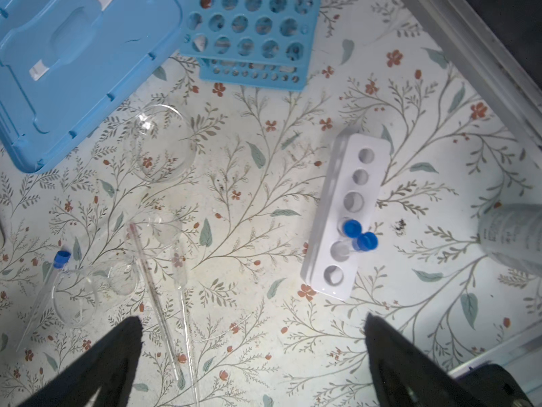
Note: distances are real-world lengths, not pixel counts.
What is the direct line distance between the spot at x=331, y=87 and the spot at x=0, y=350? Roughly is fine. 59cm.
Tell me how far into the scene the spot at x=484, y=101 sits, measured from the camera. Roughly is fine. 24cm.
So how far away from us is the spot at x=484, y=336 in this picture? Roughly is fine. 25cm.
